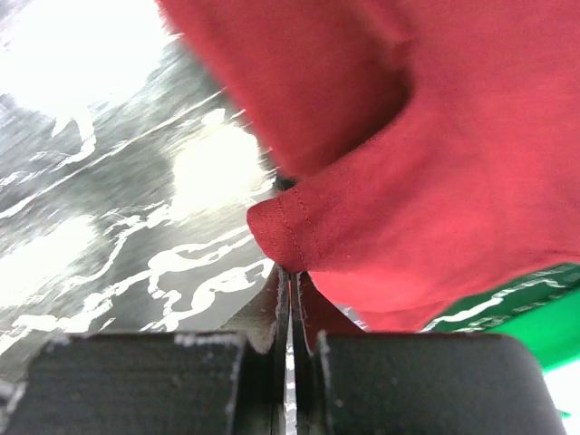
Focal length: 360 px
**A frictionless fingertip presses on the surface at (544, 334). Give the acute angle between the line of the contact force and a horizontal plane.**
10 degrees

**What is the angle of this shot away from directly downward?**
43 degrees

